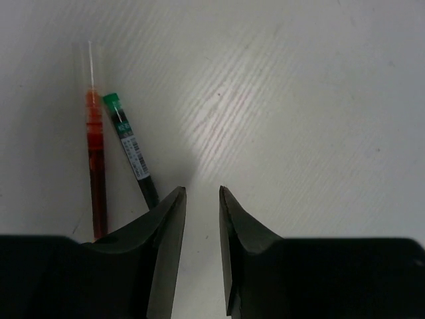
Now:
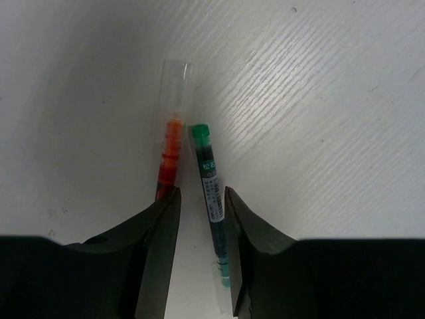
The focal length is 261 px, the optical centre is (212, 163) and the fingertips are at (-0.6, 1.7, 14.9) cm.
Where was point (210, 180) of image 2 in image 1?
[127, 140]
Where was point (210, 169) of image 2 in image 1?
[126, 129]
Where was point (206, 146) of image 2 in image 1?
[117, 110]
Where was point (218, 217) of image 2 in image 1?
[143, 174]
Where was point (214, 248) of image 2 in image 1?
[146, 204]
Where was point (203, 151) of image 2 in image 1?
[116, 115]
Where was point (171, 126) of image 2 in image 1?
[89, 96]
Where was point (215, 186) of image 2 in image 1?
[134, 145]
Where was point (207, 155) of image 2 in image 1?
[120, 118]
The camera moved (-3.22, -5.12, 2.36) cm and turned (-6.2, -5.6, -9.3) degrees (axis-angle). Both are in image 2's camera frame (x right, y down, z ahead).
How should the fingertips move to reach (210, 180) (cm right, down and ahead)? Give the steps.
In image 1: (127, 140)
Lens distortion: small
Without the rotation = (127, 140) rotated by (6.2, 5.6, 9.3) degrees = (160, 101)
Parallax in y = 101 - 180 = -79 px
Pixels from centre = 101 - 163 = -62 px
Depth = (focal length * move down - pixels from centre * move ahead) / parallax = (261 * (-5.12) - (-62) * 2.36) / (-79) = (-1336.32 - (-146.32)) / (-79) = -1190 / (-79) = 15.1 cm
Right of the camera = (x - centre x) * depth / focal length = (210 - 212) * 15.1 / 261 = -0.1 cm
Down from the camera = (y - centre y) * depth / focal length = (180 - 163) * 15.1 / 261 = 1.0 cm
Offset = (right, down, depth) - fingertips = (-0.1, 1.0, 15.1) - (-0.6, 1.7, 14.9) = (0.5, -0.7, 0.2) cm
Is that point where the fingertips would close? maybe
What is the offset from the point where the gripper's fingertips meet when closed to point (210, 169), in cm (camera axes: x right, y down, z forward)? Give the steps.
In image 1: (126, 129)
Lens distortion: small
Without the rotation = (126, 129) rotated by (6.2, 5.6, 9.3) degrees = (161, 90)
Parallax in y = 90 - 169 = -79 px
Pixels from centre = 90 - 163 = -73 px
Depth = (focal length * move down - pixels from centre * move ahead) / parallax = (261 * (-5.12) - (-73) * 2.36) / (-79) = (-1336.32 - (-172.28)) / (-79) = -1164.04 / (-79) = 14.7 cm
Right of the camera = (x - centre x) * depth / focal length = (210 - 212) * 14.7 / 261 = -0.1 cm
Down from the camera = (y - centre y) * depth / focal length = (169 - 163) * 14.7 / 261 = 0.3 cm
Offset = (right, down, depth) - fingertips = (-0.1, 0.3, 14.7) - (-0.6, 1.7, 14.9) = (0.5, -1.4, -0.2) cm
Is that point where the fingertips would close? maybe
